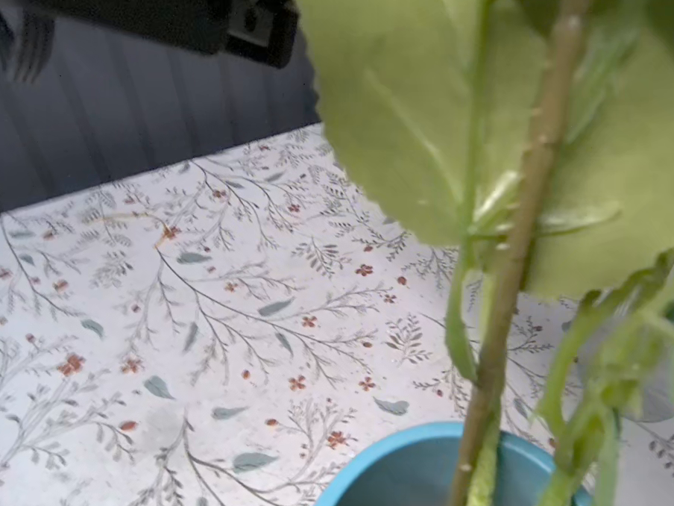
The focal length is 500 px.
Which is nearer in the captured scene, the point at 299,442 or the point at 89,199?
the point at 299,442

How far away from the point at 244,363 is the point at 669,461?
332 millimetres

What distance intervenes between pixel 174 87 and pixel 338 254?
0.318 meters

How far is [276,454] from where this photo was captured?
14.16 inches

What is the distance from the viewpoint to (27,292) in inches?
19.95

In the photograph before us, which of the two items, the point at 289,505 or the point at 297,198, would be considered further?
the point at 297,198

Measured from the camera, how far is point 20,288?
512 millimetres

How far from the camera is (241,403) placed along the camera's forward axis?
39.4cm

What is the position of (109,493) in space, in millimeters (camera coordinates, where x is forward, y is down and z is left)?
(353, 147, 142)

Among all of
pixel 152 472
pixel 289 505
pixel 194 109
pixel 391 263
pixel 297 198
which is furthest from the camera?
pixel 194 109

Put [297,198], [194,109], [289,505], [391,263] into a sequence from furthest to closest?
[194,109]
[297,198]
[391,263]
[289,505]

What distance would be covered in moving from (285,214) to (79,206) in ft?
0.714

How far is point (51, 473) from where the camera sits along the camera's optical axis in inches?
14.50

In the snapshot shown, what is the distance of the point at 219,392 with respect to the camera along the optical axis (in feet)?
1.325

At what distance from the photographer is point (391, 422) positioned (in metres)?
0.368

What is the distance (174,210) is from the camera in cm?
59.1

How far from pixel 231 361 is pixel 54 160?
1.241 feet

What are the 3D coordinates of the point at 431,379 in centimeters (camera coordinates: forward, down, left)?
(39.3, 9.5, -7.7)

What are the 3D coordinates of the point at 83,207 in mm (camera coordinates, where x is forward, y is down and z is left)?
(603, -43, 262)

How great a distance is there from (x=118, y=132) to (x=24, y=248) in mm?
185

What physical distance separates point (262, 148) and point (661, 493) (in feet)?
1.861

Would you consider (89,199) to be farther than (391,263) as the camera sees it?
Yes

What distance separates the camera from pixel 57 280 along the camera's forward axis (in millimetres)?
516
